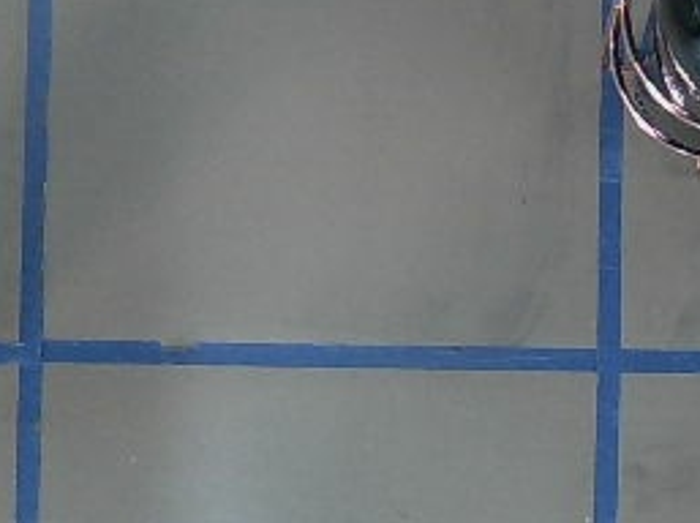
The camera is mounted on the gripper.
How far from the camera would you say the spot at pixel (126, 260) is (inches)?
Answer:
I'd estimate 22.0 in.
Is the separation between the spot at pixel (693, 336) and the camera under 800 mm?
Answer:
yes
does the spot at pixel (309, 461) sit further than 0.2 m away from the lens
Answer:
yes
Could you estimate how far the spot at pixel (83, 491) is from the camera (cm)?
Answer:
Estimated at 55.5 cm.
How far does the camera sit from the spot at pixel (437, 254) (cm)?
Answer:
Somewhere near 53.8 cm.
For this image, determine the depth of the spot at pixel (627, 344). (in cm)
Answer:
It's 52.3 cm away.
